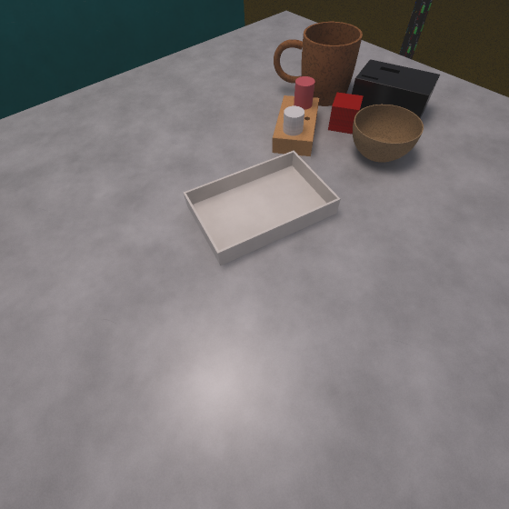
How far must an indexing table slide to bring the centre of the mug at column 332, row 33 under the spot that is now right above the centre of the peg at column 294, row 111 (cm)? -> 14.0
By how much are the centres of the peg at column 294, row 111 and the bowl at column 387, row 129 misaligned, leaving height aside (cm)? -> 11.5
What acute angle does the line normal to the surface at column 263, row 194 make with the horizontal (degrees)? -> 90
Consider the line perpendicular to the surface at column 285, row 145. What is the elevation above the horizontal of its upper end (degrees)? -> 0
